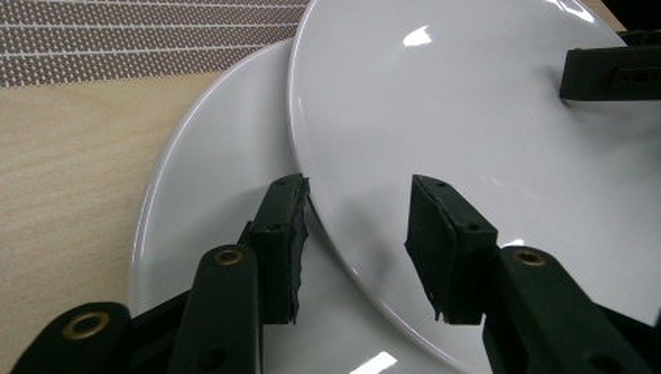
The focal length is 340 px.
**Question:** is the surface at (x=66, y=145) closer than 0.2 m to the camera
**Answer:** yes

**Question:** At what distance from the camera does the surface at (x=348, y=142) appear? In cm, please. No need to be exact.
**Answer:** 11

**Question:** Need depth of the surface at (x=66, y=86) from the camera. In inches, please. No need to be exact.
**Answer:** 4

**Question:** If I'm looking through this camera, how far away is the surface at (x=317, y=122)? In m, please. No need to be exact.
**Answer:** 0.11

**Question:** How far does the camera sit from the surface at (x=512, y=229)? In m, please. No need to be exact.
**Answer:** 0.13

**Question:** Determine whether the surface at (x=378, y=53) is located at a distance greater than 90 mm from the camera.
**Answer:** yes

